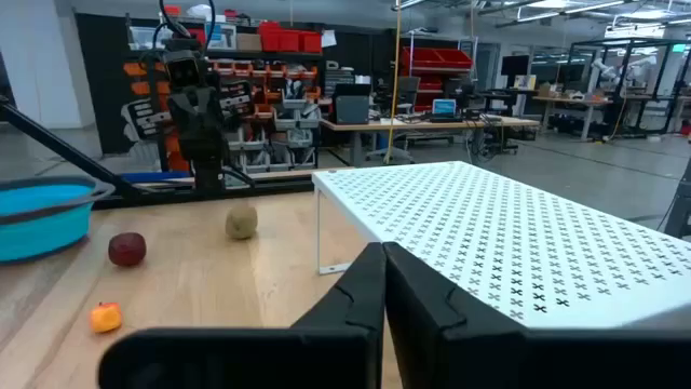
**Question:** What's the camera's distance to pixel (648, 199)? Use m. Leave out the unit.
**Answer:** 3.250

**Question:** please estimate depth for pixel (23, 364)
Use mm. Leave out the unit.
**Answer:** 310

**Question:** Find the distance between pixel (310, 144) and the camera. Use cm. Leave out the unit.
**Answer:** 246.2

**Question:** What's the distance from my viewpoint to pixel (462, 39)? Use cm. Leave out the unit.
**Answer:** 527.3

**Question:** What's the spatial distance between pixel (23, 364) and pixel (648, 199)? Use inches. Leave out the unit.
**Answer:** 169.4

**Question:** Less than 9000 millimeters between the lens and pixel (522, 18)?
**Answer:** Yes.

